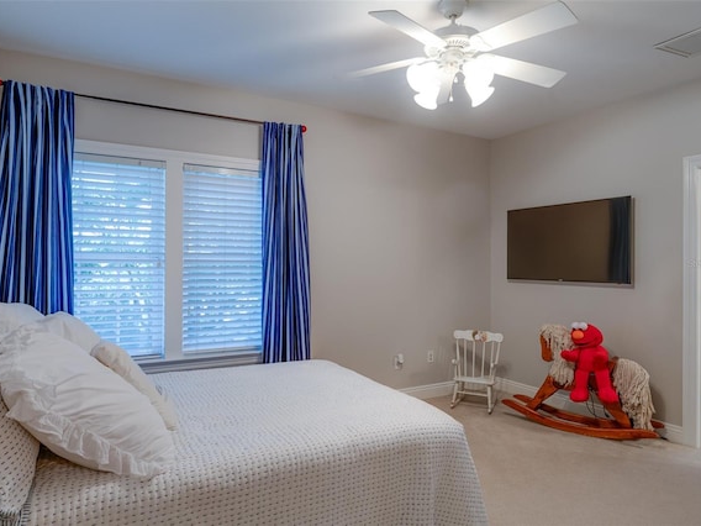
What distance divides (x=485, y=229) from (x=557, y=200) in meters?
0.81

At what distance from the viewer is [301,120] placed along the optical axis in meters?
3.75

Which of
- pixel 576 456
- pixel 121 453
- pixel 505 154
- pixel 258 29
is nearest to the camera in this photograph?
pixel 121 453

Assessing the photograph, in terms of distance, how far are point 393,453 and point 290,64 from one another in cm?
247

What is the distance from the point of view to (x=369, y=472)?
1.67 meters

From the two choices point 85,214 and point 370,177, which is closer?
point 85,214

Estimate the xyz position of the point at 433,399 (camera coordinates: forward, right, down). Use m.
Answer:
(4.33, 0.78, 1.29)

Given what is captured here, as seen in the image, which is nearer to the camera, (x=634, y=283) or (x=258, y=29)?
(x=258, y=29)

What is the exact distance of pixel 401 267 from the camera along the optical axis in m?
4.28

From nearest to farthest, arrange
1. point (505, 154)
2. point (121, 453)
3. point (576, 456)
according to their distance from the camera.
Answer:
1. point (121, 453)
2. point (576, 456)
3. point (505, 154)

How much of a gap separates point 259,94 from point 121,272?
170 cm

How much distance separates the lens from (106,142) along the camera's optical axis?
3.01m

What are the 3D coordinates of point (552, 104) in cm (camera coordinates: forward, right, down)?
(377, 165, -130)

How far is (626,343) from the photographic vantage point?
12.2 ft

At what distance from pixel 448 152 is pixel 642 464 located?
3.02 meters

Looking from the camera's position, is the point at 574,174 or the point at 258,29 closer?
the point at 258,29

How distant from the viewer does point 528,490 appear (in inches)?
103

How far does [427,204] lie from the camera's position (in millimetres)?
4439

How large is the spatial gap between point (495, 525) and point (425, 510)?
0.73 meters

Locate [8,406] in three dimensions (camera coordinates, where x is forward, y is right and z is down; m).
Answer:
(1.20, -0.92, 0.39)

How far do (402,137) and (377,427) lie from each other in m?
3.11

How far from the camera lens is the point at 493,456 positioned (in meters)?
3.07

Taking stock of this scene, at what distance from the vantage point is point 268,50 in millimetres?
2802
